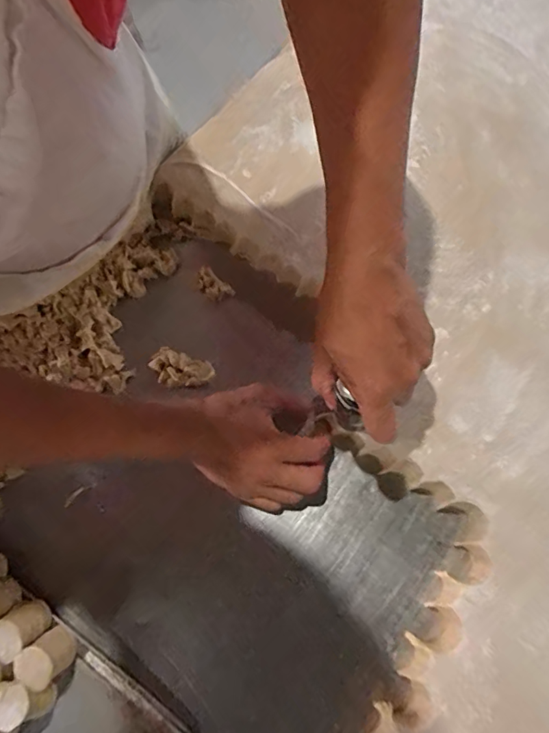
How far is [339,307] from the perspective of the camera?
346 mm

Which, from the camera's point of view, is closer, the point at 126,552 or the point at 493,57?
the point at 126,552

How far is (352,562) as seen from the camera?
45.3 cm

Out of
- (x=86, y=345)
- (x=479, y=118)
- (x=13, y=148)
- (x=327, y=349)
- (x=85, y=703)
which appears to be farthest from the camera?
(x=479, y=118)

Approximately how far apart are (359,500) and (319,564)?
0.073 metres

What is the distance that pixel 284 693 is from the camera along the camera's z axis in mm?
422

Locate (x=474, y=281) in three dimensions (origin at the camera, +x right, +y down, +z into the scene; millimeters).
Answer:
(211, -90, 496)

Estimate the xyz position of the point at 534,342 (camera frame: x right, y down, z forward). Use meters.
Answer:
(0.264, -0.024, 0.478)

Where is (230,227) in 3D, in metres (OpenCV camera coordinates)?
(-0.050, -0.159, 0.537)

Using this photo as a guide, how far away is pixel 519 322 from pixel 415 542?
24.7 cm

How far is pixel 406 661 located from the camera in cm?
41.4

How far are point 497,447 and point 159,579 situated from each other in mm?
345

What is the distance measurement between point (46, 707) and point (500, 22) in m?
0.915

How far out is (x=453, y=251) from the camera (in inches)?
19.93

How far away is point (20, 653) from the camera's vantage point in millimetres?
389

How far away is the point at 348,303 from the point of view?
1.122 ft

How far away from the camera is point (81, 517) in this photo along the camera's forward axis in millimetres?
471

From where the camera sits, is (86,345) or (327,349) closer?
(327,349)

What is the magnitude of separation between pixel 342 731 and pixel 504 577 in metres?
0.191

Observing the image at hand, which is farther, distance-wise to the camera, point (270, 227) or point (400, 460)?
point (270, 227)

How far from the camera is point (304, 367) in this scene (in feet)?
1.685

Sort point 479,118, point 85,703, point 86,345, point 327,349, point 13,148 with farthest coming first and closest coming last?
point 479,118, point 86,345, point 85,703, point 327,349, point 13,148

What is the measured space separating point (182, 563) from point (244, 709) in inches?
5.31
